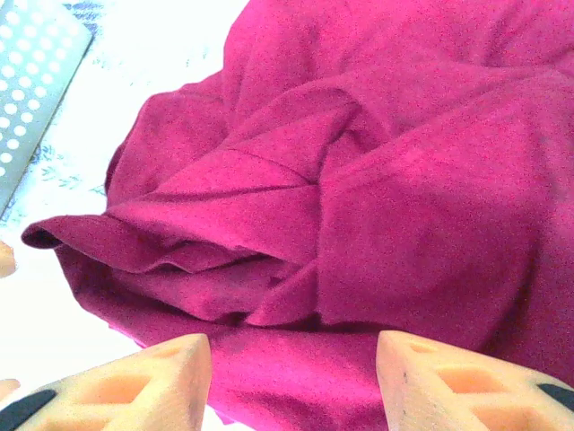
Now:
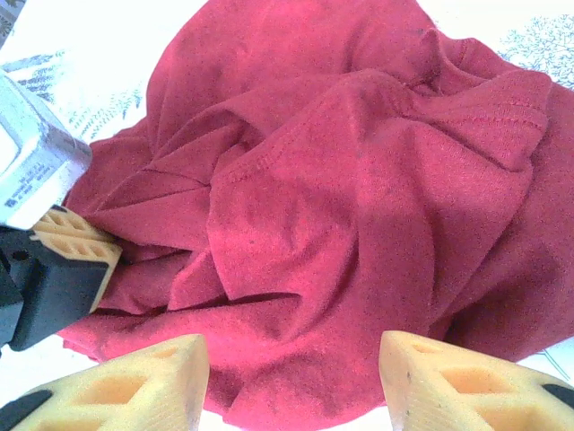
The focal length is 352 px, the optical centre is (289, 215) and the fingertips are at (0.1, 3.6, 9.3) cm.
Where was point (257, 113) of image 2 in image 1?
[378, 99]
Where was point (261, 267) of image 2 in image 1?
[375, 295]
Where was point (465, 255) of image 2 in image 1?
out of view
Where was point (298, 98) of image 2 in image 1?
[432, 88]
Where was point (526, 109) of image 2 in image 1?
out of view
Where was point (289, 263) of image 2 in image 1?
[412, 296]
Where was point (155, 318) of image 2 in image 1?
[234, 333]
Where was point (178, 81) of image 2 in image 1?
[267, 38]
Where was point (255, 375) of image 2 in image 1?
[349, 419]
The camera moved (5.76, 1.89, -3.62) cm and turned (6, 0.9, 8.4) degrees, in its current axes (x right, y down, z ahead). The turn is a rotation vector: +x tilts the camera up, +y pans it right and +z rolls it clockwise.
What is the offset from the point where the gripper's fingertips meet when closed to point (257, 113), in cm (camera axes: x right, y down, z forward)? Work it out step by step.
Match in image 1: (378, 99)
Lens distortion: small
Corrected for the turn = (378, 99) rotated by (-6, -0.9, -8.4) degrees = (355, 128)
Parallax in x = 355 - 257 = 98 px
Pixels from centre = 355 - 289 = 66 px
Depth = (focal length * move right - pixels from centre * move ahead) / parallax = (352 * 5.76 - 66 * (-3.62)) / 98 = (2027.52 - (-238.92)) / 98 = 2266.44 / 98 = 23.1 cm
Right of the camera = (x - centre x) * depth / focal length = (257 - 289) * 23.1 / 352 = -2.1 cm
Down from the camera = (y - centre y) * depth / focal length = (113 - 215) * 23.1 / 352 = -6.7 cm
Offset = (right, down, depth) - fingertips = (-2.1, -6.7, 23.1) - (0.1, 3.6, 9.3) = (-2.2, -10.3, 13.8) cm
Would the fingertips close on that exact spot? no
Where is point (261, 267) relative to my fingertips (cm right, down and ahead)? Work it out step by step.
Match in image 1: (375, 295)
Lens distortion: small
Corrected for the turn = (375, 295) rotated by (-6, -0.9, -8.4) degrees = (385, 321)
Parallax in x = 385 - 261 = 124 px
Pixels from centre = 385 - 289 = 96 px
Depth = (focal length * move right - pixels from centre * move ahead) / parallax = (352 * 5.76 - 96 * (-3.62)) / 124 = (2027.52 - (-347.52)) / 124 = 2375.04 / 124 = 19.2 cm
Right of the camera = (x - centre x) * depth / focal length = (261 - 289) * 19.2 / 352 = -1.5 cm
Down from the camera = (y - centre y) * depth / focal length = (267 - 215) * 19.2 / 352 = 2.8 cm
Offset = (right, down, depth) - fingertips = (-1.5, 2.8, 19.2) - (0.1, 3.6, 9.3) = (-1.6, -0.8, 9.9) cm
Would the fingertips close on that exact spot? no
